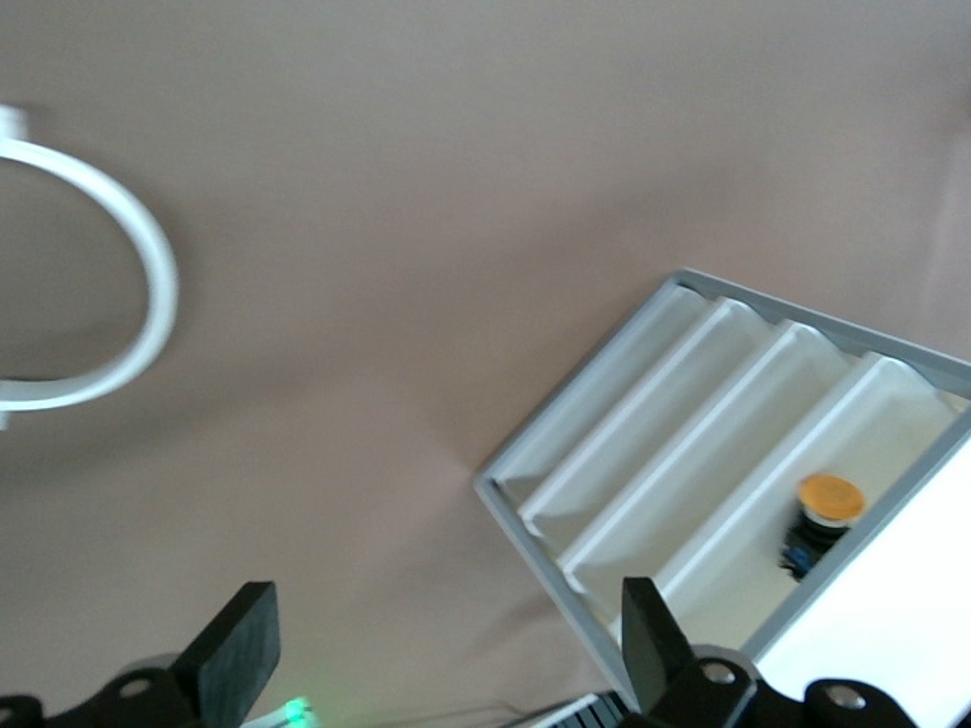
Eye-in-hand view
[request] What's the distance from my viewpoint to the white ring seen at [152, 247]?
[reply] 36.8cm
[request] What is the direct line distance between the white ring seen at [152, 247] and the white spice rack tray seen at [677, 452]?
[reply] 38.0cm
